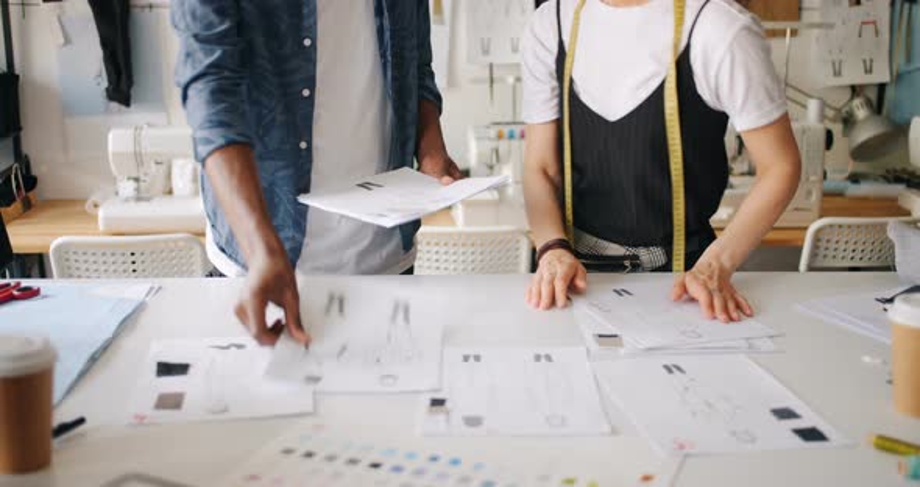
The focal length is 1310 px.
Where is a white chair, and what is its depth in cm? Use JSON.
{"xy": [128, 258], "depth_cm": 280.8}
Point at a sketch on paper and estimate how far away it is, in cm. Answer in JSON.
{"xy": [713, 405], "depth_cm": 165.3}
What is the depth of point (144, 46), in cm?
403.3
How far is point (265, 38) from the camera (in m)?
2.066
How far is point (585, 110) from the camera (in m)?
2.222
